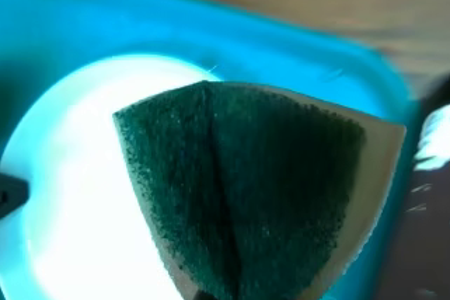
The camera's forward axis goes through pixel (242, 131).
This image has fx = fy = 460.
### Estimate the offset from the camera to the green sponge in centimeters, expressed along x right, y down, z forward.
(0.0, 0.4, 8.4)

